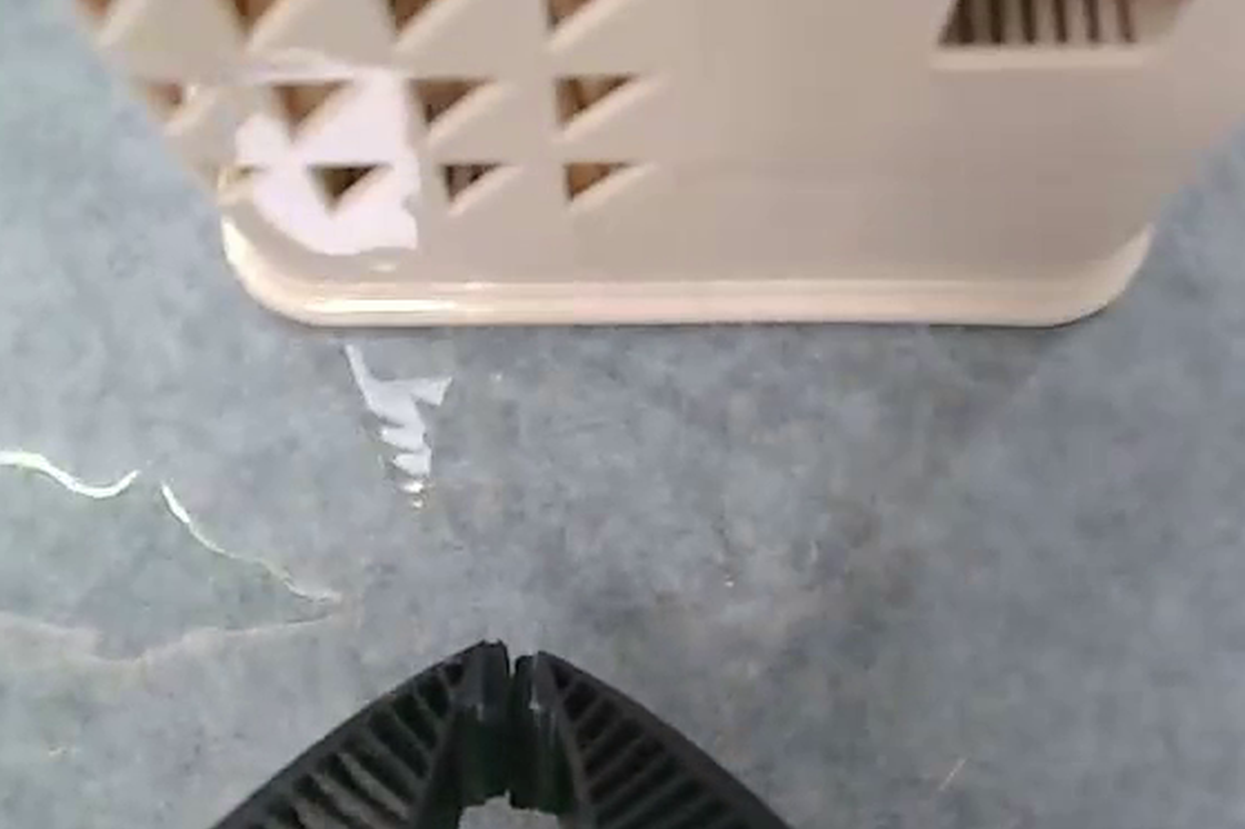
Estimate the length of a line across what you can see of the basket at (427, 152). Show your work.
Actual size ≈ 12.2 cm
Edge pixels: (176, 152), (1201, 152)
Size in the image = 1201 - 176 = 1025 px
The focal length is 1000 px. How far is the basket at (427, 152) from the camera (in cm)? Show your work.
Distance = focal length × actual size / size in the image = 1000 × 12.2 / 1025 = 11.9 cm
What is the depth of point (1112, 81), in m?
0.105
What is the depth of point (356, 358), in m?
0.157
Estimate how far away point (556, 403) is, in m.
0.154
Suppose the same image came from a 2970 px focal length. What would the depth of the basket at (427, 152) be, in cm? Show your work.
Distance = focal length × actual size / size in the image = 2970 × 12.2 / 1025 = 35.4 cm
